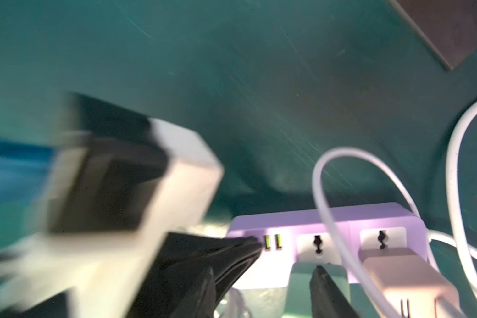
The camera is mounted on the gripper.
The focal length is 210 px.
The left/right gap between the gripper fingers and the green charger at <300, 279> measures 2.3 centimeters to the right.
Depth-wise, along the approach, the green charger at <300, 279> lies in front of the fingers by 3.3 centimeters.
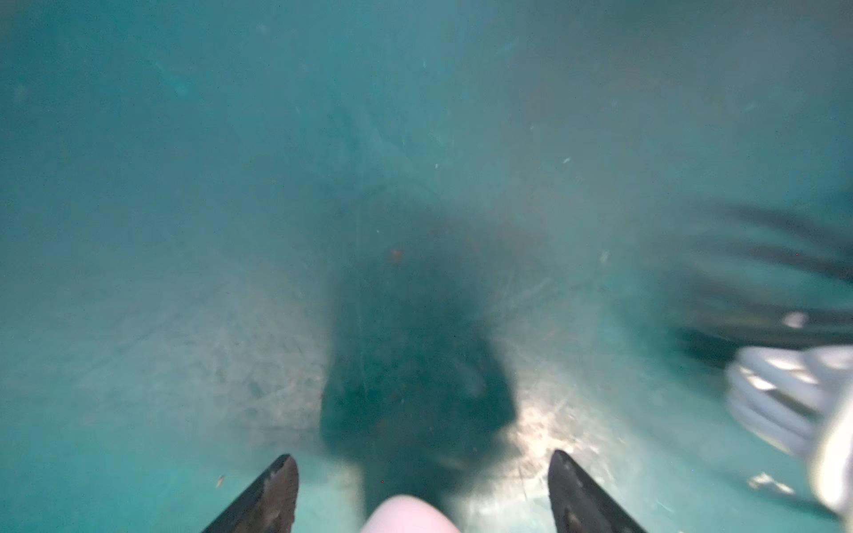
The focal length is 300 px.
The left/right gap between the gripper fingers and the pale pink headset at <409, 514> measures 0.4 centimeters to the left.
